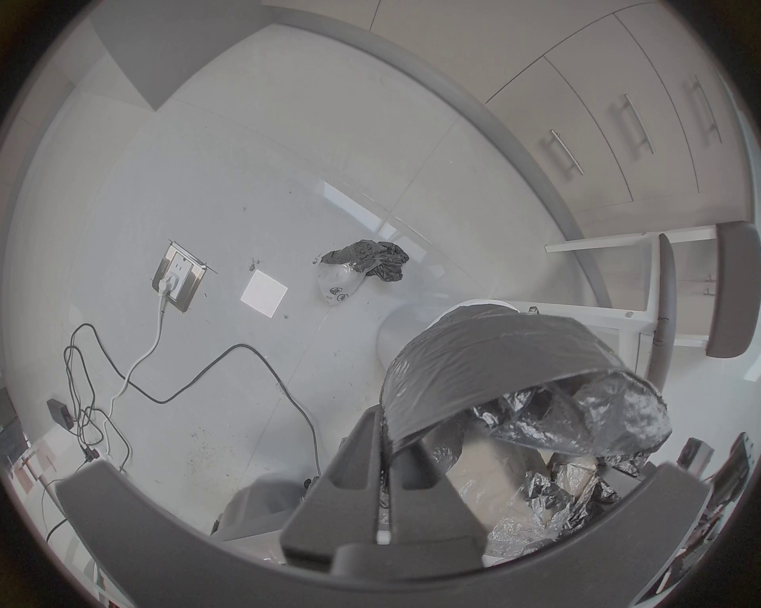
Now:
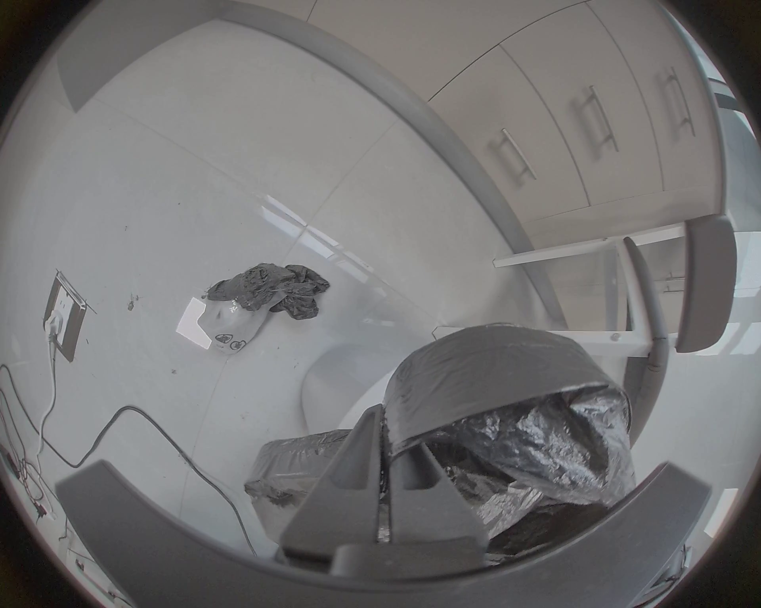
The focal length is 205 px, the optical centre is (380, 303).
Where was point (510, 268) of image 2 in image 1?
[561, 254]
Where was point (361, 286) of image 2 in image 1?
[431, 261]
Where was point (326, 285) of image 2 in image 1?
[406, 258]
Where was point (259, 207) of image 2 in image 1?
[355, 197]
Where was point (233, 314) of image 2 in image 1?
[346, 273]
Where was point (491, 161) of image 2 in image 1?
[543, 156]
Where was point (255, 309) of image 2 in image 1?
[361, 271]
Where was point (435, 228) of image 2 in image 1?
[492, 215]
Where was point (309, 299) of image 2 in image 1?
[398, 266]
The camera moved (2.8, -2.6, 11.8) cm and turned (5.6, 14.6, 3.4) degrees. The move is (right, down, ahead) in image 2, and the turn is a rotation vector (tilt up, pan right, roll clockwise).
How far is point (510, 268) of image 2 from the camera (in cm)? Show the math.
In image 1: (561, 254)
Lens distortion: too large to triangulate
Depth ≈ 70.8 cm
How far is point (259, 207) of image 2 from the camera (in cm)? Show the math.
In image 1: (355, 197)
Lens distortion: too large to triangulate
Depth ≈ 29.8 cm
